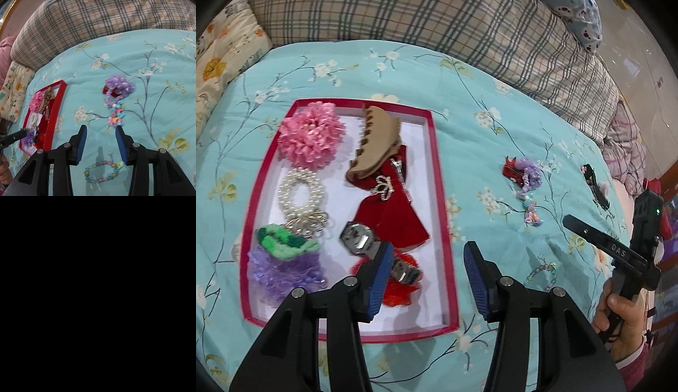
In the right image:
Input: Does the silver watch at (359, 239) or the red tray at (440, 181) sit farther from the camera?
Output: That's the red tray.
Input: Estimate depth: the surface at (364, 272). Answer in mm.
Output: Looks like 85 mm.
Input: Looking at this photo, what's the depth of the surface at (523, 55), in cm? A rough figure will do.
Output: Approximately 34 cm.
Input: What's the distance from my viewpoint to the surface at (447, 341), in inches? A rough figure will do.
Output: The depth is 6 in.
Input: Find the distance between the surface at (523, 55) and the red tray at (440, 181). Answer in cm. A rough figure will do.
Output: Straight line: 45 cm.
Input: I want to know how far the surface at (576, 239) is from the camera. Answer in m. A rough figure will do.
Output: Looks like 0.27 m.
